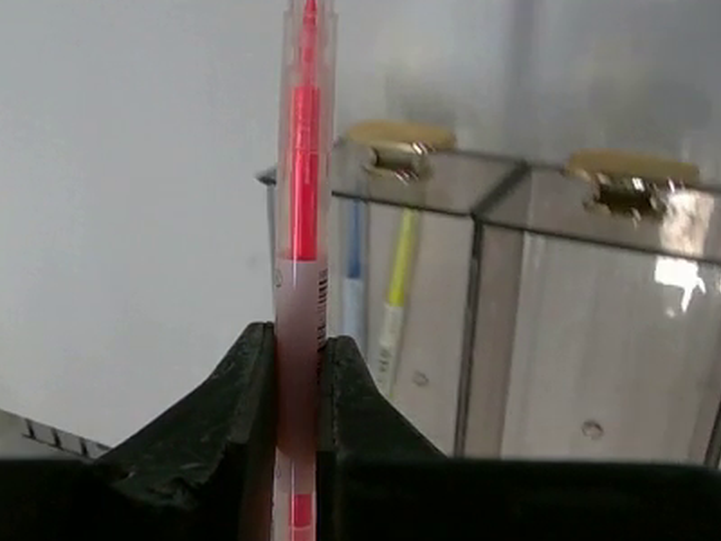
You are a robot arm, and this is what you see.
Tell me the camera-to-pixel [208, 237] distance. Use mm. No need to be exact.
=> 357
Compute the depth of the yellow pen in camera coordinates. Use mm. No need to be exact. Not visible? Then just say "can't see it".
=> 311
